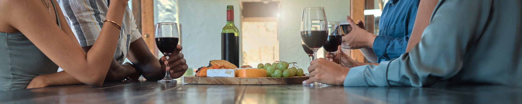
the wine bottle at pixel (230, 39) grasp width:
7.1 cm
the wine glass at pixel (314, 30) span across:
7.6 cm
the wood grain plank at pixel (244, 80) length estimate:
37.5 cm
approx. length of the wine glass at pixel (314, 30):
22.5 cm
